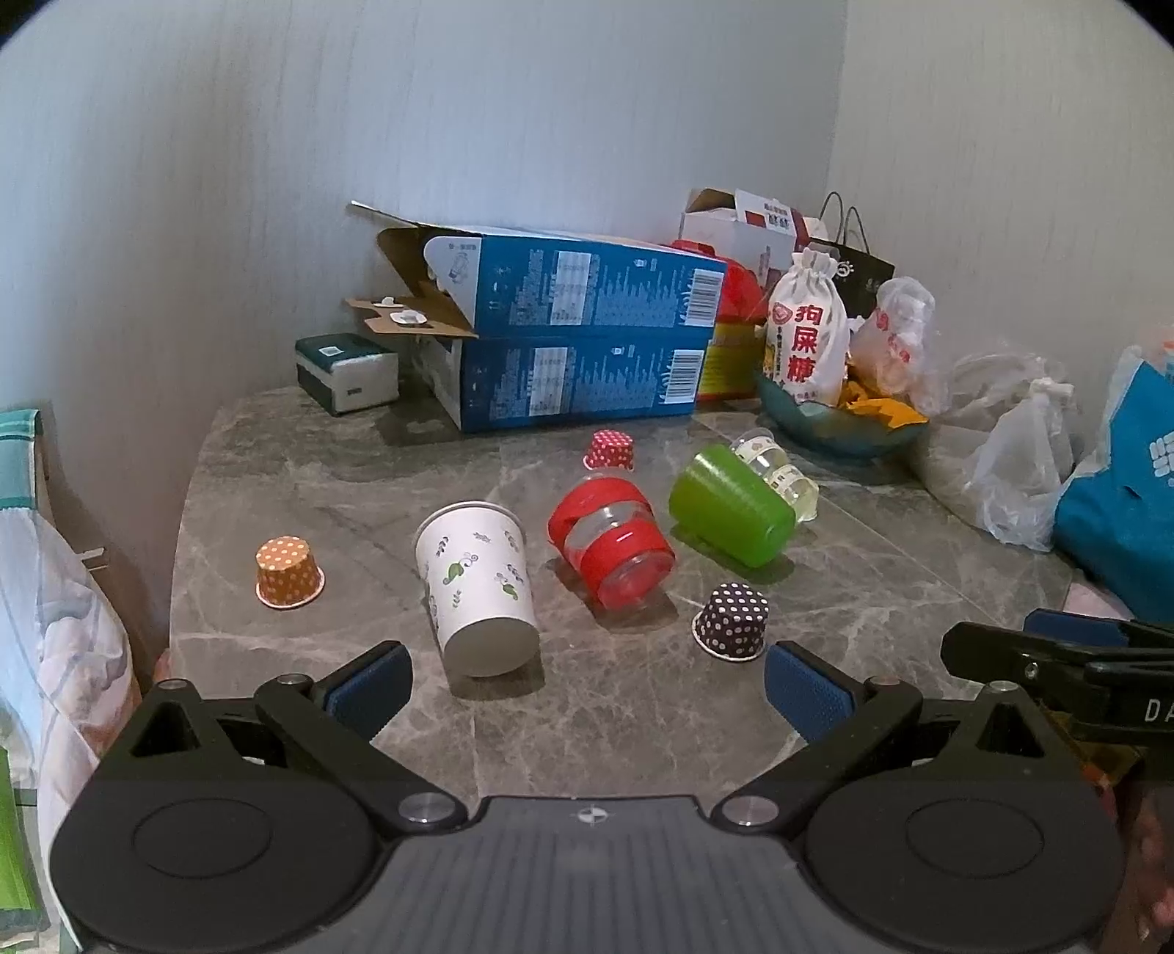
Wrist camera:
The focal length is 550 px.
Looking through the camera, the white leaf-print paper cup at pixel x=470, y=548 is about 11.4 inches away.
The green plastic cup at pixel x=719, y=498 is approximately 2.5 inches in width.
To fit around the white leaf-print paper cup at pixel x=470, y=548, the fingers should spread 2.2 inches.
The true length of the white leaf-print paper cup at pixel x=470, y=548, not its pixel size, is 3.9 inches.
The longest side of the green plastic cup at pixel x=719, y=498 is approximately 3.8 inches.
Looking at the green plastic cup at pixel x=719, y=498 and the tissue box at pixel x=348, y=372, the camera sits closer to the green plastic cup.
